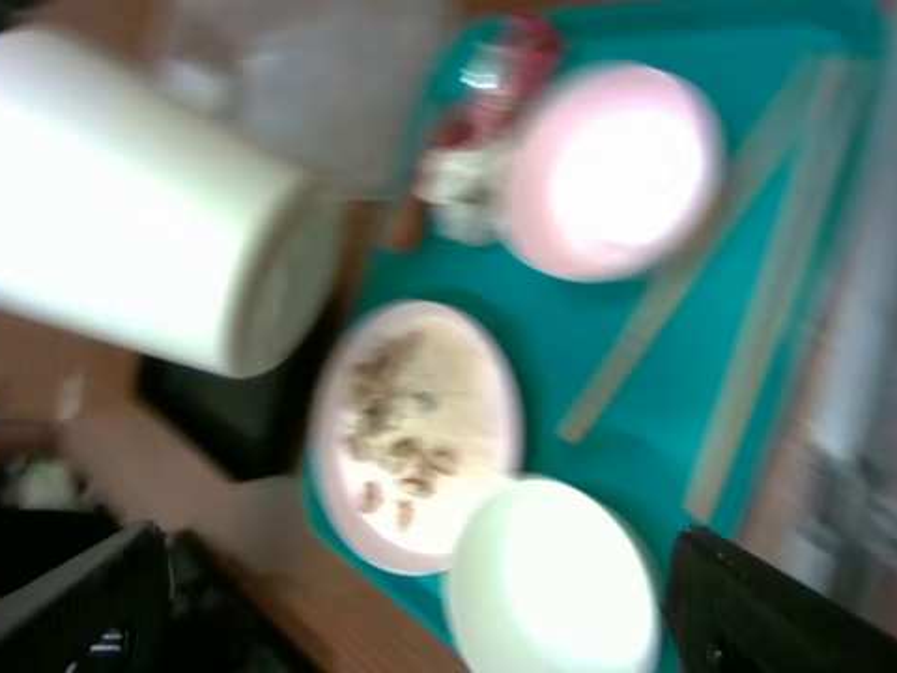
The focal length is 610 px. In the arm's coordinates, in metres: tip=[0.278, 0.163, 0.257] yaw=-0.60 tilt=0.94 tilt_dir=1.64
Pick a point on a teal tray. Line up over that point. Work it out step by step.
Teal tray: pixel (731, 43)
Going straight down, the gripper lands at: (773, 519)
Offset right in the picture ≈ 0.013 m, ignoring height (the point only appears left of the landing spot because of the viewpoint)
Offset up in the picture ≈ 0.255 m
Picture right, in the arm's axes = (cos(yaw), sin(yaw)) = (cos(-0.60), sin(-0.60)) = (0.825, -0.565)
Picture up, in the arm's axes = (-sin(yaw), cos(yaw)) = (0.565, 0.825)
Move = offset right × picture right + offset up × picture up = 0.013 × (0.825, -0.565) + 0.255 × (0.565, 0.825) = (0.155, 0.203) m
Goal = tip + move = (0.278, 0.163) + (0.155, 0.203) = (0.433, 0.366) m
Length of the move = √(0.155² + 0.203²) = 0.255 m
Lined up to begin with (within 0.02 m)? 0.255 ≥ 0.02, so no
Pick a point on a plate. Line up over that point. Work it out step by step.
Plate: pixel (462, 356)
Going straight down, the gripper lands at: (773, 519)
Offset right in the picture ≈ -0.172 m
Offset up in the picture ≈ 0.101 m
Picture right, in the arm's axes = (cos(yaw), sin(yaw)) = (cos(-0.60), sin(-0.60)) = (0.825, -0.565)
Picture up, in the arm's axes = (-sin(yaw), cos(yaw)) = (0.565, 0.825)
Move = offset right × picture right + offset up × picture up = -0.172 × (0.825, -0.565) + 0.101 × (0.565, 0.825) = (-0.085, 0.181) m
Goal = tip + move = (0.278, 0.163) + (-0.085, 0.181) = (0.193, 0.344) m
Length of the move = √((-0.085)² + 0.181²) = 0.200 m
Lined up to begin with (within 0.02 m)? 0.200 ≥ 0.02, so no
